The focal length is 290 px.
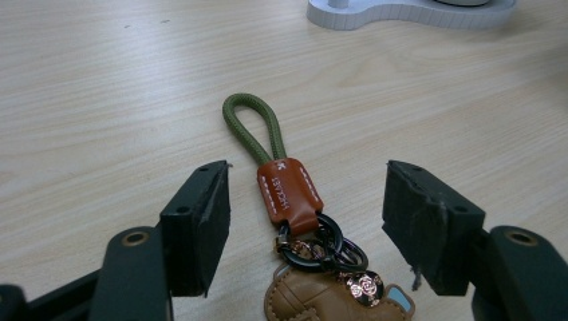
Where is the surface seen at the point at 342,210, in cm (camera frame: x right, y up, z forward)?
(2.9, -2.5, 14.4)

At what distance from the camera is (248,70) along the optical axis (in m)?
0.223

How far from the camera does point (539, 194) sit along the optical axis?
157mm

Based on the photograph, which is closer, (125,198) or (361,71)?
(125,198)

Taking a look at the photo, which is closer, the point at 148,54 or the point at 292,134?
the point at 292,134

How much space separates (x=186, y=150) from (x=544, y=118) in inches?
9.59

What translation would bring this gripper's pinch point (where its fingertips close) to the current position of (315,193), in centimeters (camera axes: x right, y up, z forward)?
(0.5, -0.8, 2.3)

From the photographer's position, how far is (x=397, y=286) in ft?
0.372

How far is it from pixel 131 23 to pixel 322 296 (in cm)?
28.6

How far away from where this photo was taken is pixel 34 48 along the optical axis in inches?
8.95

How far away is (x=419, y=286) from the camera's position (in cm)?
12.0

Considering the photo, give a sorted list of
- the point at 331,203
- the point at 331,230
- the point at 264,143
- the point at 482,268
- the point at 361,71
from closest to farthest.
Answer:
the point at 482,268 < the point at 331,230 < the point at 331,203 < the point at 264,143 < the point at 361,71

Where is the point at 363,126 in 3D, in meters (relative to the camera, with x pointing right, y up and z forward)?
(0.051, 0.022, 0.187)

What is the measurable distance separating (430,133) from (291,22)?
17.7 cm

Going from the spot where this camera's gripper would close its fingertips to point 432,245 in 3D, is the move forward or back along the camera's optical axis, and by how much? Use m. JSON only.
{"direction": "back", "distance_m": 0.042}

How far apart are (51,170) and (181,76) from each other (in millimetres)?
102

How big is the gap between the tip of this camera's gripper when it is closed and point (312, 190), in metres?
0.024

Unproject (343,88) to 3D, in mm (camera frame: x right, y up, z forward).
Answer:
(44, 53, 213)

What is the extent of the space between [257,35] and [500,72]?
0.691ft

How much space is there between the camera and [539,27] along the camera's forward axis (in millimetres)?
309

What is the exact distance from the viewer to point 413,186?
8.0 cm

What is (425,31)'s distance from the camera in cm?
28.8

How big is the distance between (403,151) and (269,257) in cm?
10.3

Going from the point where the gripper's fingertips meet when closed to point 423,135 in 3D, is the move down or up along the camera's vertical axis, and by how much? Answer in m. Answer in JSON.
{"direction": "up", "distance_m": 0.023}

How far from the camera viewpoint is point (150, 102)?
19.0cm

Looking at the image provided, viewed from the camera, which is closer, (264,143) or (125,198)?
(125,198)

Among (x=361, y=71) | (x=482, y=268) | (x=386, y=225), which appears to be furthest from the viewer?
(x=361, y=71)
